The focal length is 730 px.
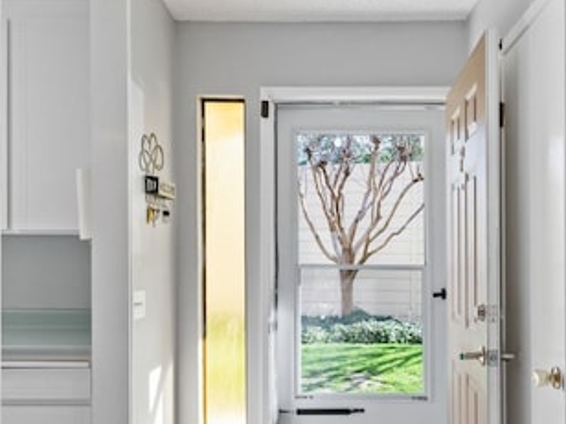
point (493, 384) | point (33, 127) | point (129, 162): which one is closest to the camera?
point (493, 384)

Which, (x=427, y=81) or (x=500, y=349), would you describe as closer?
(x=500, y=349)

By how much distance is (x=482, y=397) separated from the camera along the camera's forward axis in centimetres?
270

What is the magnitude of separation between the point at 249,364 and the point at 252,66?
154 centimetres

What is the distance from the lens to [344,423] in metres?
3.88

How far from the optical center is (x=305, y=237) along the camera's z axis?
3951 mm

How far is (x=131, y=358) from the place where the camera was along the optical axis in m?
2.92

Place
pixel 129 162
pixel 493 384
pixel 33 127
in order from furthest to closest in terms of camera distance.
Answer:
1. pixel 33 127
2. pixel 129 162
3. pixel 493 384

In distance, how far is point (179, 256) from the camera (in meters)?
3.81

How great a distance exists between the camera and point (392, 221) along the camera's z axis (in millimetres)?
3903

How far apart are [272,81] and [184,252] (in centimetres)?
100

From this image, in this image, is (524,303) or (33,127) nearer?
(524,303)

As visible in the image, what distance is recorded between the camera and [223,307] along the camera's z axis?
12.8ft

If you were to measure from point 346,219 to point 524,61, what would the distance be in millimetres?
1551

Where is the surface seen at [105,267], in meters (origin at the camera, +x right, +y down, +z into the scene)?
(-0.69, 0.22, 2.92)

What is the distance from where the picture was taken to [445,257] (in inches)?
152

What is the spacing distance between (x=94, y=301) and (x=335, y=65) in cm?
179

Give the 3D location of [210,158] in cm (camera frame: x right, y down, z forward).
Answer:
(-38, -28, 397)

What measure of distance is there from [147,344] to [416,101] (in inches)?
73.8

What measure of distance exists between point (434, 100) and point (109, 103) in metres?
1.74

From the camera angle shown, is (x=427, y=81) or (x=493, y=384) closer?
(x=493, y=384)

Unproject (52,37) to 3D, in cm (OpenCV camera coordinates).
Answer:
(-105, -79, 349)

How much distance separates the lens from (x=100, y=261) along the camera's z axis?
9.58 feet
